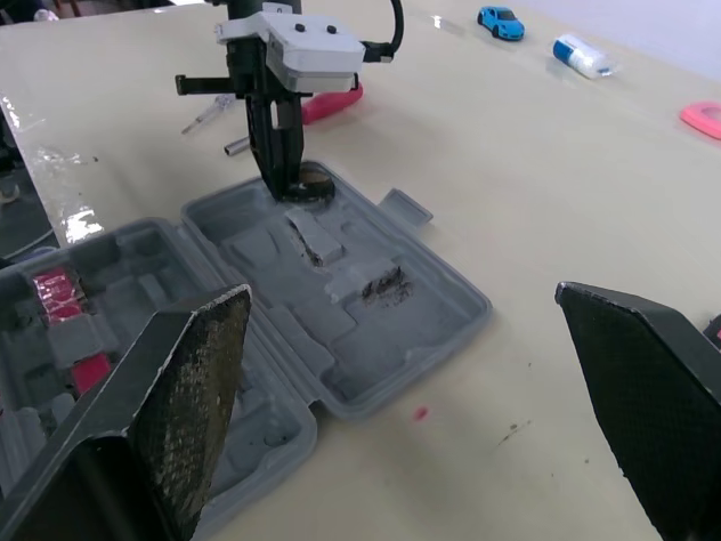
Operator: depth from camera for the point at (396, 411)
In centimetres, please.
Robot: 23.9
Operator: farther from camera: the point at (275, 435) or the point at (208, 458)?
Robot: point at (275, 435)
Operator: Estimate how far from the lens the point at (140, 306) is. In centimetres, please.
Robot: 26.9
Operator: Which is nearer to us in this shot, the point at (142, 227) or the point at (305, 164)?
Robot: point at (142, 227)
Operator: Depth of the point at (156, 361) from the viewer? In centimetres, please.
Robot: 6.3
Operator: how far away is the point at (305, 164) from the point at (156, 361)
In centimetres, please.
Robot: 31.2
